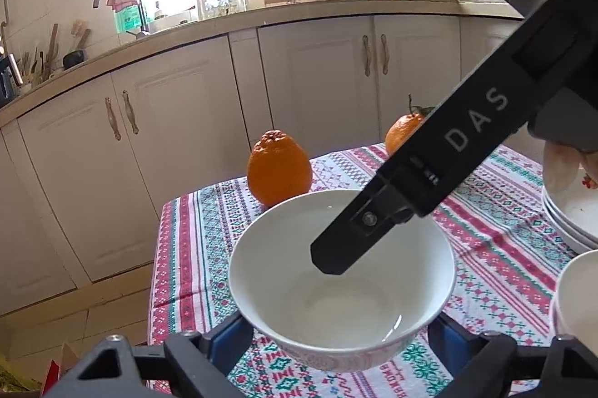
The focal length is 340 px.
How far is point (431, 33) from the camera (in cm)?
104.0
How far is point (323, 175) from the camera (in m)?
0.484
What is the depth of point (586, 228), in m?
0.319
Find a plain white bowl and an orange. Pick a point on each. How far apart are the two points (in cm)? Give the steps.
Plain white bowl: pixel (351, 321), depth ≈ 17.4 cm
Orange: pixel (278, 168), depth ≈ 37.8 cm
Difference in the image plane ≈ 14.5 cm
Depth difference = 37.8 - 17.4 = 20.4 cm
Total distance = √(difference in the image plane² + depth difference²) = √(14.5² + 20.4²) = 25.0 cm
